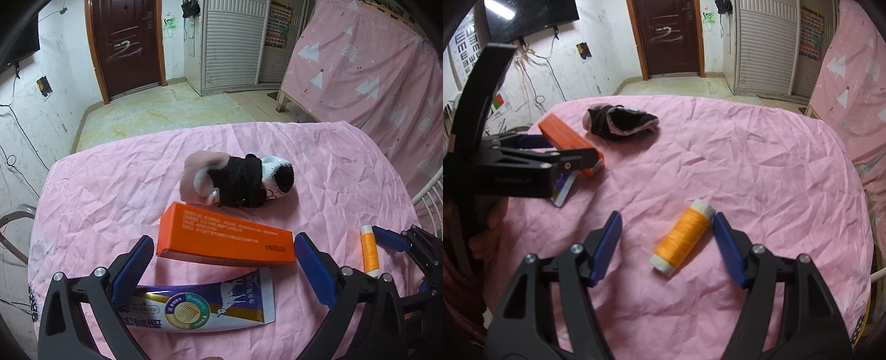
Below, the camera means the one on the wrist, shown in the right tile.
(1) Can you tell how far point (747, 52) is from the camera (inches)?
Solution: About 50.1 in
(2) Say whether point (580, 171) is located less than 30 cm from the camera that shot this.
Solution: Yes
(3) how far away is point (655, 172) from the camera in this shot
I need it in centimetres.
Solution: About 15.7 cm
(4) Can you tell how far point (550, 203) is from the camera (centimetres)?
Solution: About 14.6 cm
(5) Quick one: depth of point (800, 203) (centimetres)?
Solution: About 11.3 cm
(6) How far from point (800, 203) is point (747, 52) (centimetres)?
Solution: About 186.0 cm
